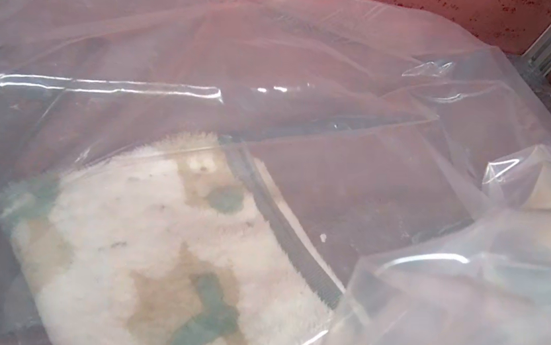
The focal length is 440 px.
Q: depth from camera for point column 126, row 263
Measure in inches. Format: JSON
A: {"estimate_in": 10}
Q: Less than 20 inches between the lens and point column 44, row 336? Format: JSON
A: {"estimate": true}
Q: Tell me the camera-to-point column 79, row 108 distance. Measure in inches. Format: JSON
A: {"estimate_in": 13}
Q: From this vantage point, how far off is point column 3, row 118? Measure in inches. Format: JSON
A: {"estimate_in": 12}
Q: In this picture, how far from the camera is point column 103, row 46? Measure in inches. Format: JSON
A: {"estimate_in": 15}
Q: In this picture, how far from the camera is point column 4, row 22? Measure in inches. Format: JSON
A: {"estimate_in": 14}
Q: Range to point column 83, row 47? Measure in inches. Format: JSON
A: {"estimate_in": 14}
